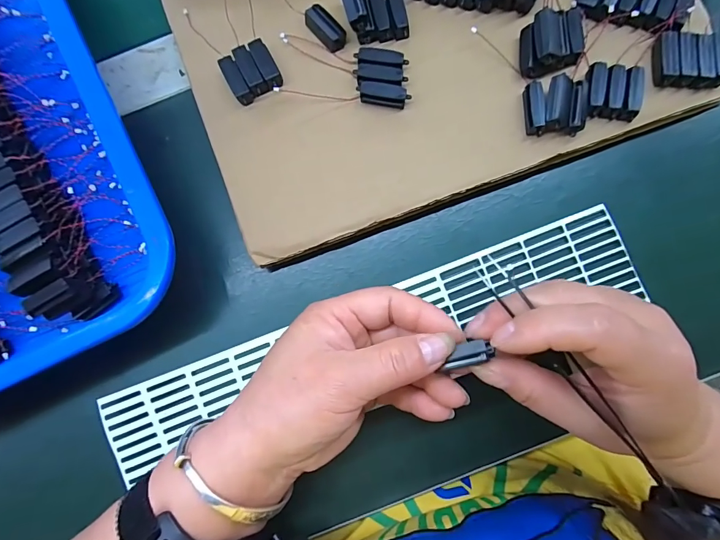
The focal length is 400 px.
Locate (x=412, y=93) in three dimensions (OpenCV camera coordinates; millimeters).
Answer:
(32, -107, 249)

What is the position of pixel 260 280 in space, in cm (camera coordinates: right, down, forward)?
(-6.4, 0.7, 25.6)

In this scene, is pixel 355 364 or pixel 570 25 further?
pixel 570 25

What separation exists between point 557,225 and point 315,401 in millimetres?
187

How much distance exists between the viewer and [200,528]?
0.580ft

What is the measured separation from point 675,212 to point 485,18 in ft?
0.567

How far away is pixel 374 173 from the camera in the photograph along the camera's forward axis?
25.0 centimetres

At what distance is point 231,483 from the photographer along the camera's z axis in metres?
0.175

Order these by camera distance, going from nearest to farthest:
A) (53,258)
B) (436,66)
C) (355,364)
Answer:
(355,364) → (53,258) → (436,66)

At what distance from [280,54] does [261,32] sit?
0.017 m

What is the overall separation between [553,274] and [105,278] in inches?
11.03

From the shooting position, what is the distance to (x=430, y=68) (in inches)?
9.87

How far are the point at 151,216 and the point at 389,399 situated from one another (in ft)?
0.532

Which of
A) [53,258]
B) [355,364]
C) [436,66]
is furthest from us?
[436,66]

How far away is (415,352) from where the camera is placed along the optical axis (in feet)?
0.583

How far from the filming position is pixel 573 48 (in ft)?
0.781

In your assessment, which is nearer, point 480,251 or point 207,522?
point 207,522

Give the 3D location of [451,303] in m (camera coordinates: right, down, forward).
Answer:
(0.058, 0.022, 0.250)

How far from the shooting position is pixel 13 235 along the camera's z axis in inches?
8.78

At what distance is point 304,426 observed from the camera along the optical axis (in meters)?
0.168

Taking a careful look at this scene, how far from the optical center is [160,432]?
0.793 feet

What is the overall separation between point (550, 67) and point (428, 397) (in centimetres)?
20.5
